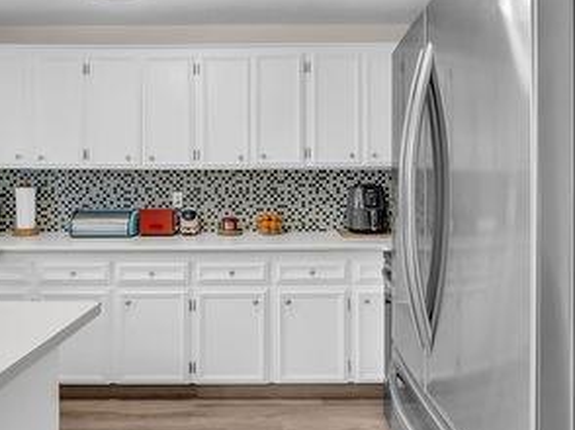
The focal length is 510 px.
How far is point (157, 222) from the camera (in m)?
3.543
